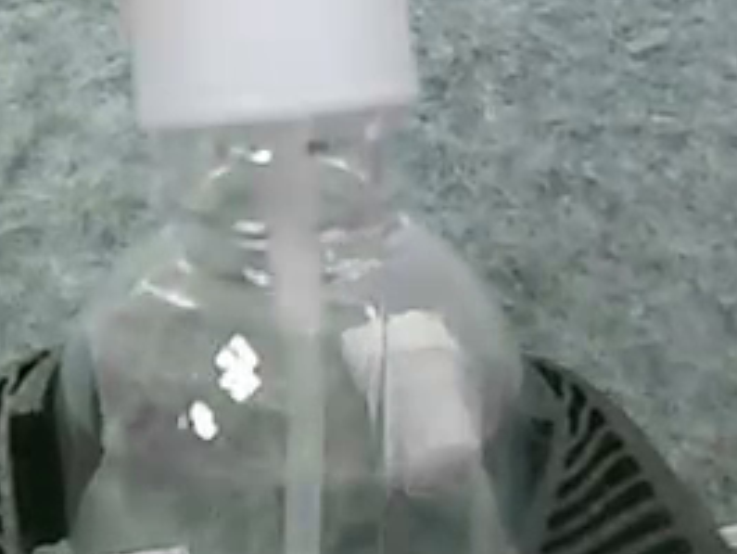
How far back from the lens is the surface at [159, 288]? About 11.5 cm
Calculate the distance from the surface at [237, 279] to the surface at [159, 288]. About 0.8 cm
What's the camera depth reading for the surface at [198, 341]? About 11.3 cm
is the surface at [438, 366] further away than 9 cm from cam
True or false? True
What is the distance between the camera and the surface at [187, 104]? About 10.9 cm
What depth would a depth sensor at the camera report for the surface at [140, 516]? About 11.5 cm
